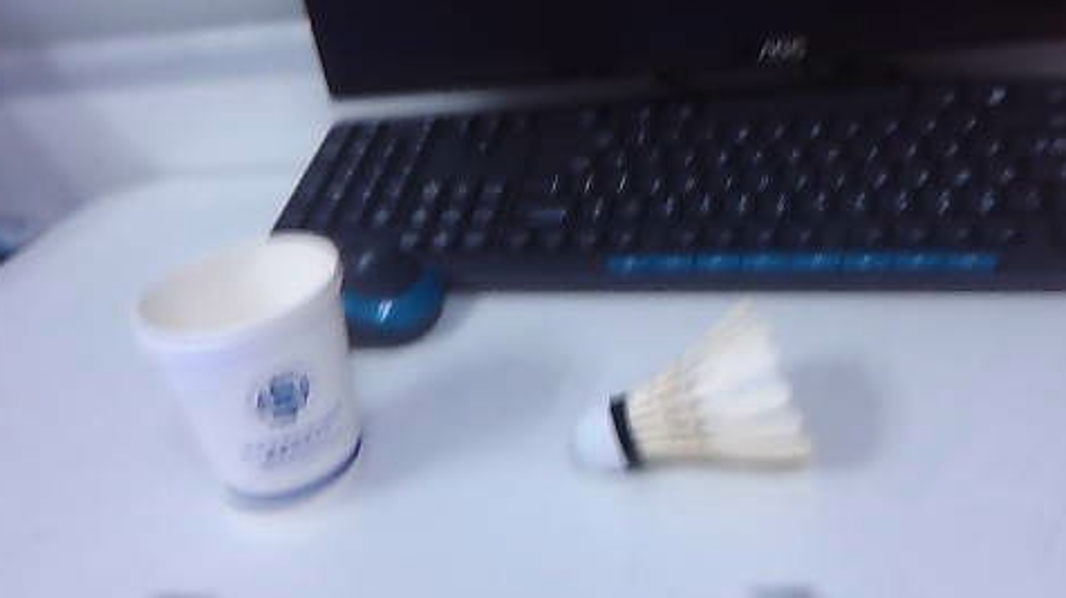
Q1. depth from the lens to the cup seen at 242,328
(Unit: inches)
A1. About 13.7 inches.

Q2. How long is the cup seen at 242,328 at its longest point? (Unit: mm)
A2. Best guess, 98 millimeters.

